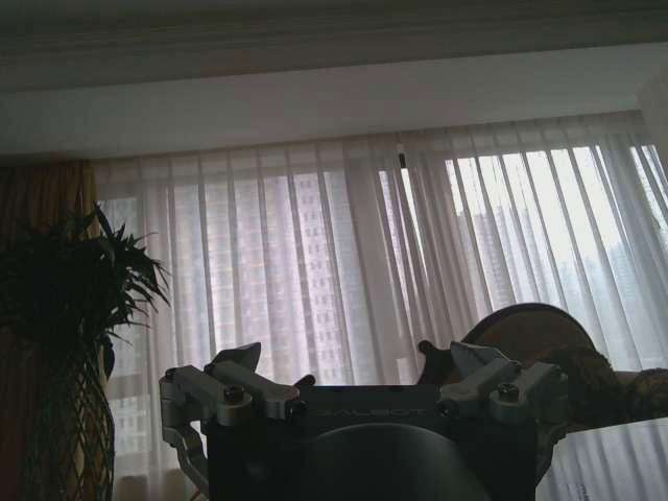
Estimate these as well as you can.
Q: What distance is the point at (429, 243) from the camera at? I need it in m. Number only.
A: 2.63
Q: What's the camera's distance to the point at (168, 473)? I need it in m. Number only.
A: 2.23
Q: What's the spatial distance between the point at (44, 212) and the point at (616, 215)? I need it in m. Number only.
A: 3.60
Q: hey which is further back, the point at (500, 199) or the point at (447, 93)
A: point at (500, 199)
